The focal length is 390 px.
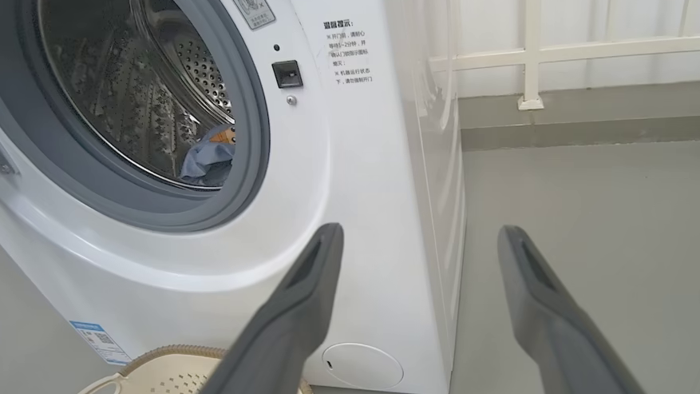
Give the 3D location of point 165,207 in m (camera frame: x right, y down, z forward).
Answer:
(-0.211, 0.011, 0.485)

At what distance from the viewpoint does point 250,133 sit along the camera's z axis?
36.8 centimetres

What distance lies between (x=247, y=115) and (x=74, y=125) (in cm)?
28.7

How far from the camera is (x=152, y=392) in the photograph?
555 millimetres

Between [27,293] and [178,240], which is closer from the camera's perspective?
[178,240]

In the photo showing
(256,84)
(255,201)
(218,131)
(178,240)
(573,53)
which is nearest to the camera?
(256,84)

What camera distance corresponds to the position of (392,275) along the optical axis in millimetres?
397

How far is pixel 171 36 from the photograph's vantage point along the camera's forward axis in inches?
26.89

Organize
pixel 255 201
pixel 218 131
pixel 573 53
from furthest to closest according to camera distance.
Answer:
pixel 573 53, pixel 218 131, pixel 255 201

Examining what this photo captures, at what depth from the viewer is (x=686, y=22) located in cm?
82.5

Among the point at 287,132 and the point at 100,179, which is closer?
the point at 287,132

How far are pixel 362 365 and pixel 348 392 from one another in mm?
89

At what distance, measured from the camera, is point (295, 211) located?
1.340 ft

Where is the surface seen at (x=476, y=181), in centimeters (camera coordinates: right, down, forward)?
(31.8, -3.7, 95.1)

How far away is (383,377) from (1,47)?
554 mm

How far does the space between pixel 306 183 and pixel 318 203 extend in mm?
22

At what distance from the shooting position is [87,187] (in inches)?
19.04

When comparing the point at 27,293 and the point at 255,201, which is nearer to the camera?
the point at 255,201

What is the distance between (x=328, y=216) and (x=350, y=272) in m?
0.072

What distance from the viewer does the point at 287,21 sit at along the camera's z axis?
0.297 m

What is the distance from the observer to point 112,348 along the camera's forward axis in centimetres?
66.7

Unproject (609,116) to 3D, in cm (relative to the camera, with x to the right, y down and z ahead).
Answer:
(68.0, -20.9, 92.5)

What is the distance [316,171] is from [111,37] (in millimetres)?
456
